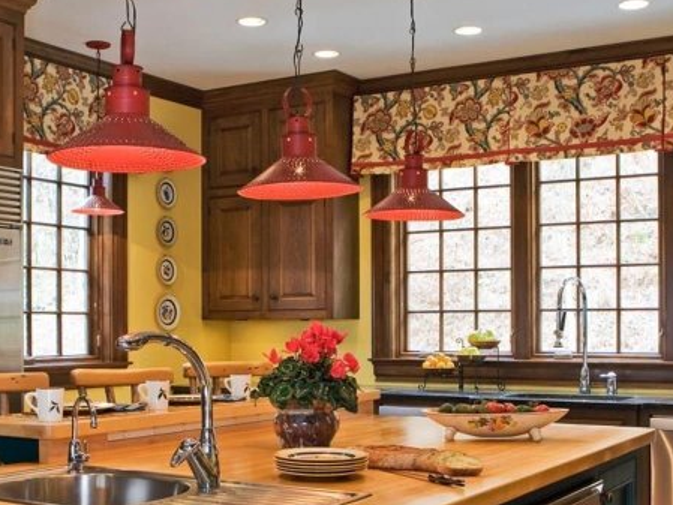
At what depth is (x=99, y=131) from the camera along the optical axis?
254 centimetres

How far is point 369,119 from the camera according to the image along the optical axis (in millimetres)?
6337

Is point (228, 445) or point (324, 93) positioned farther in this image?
point (324, 93)

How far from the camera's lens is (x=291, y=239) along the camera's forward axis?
637 cm

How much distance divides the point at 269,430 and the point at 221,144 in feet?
10.6

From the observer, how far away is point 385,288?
638cm

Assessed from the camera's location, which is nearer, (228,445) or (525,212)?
(228,445)

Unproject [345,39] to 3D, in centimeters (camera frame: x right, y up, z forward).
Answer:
(5, 113, 551)

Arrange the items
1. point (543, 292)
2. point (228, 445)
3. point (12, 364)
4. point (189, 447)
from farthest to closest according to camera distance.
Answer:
point (543, 292) → point (12, 364) → point (228, 445) → point (189, 447)

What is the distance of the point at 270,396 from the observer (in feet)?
9.58

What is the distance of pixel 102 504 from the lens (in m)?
2.59

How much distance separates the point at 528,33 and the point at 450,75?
2.64 ft

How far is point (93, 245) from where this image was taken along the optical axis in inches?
240

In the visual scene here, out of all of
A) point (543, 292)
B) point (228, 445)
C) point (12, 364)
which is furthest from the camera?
point (543, 292)

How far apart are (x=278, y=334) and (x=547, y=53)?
2.54 meters

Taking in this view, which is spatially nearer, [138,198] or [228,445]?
[228,445]

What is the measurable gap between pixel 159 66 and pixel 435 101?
5.38 ft

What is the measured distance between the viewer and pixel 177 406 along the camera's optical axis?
4.10 metres

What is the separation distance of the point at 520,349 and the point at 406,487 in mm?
3587

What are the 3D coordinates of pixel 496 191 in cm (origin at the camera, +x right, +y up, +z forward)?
(96, 37, 609)

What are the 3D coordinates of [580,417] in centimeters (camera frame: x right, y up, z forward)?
(123, -83, 504)

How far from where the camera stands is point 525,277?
5913 millimetres

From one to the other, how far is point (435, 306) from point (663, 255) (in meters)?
1.43
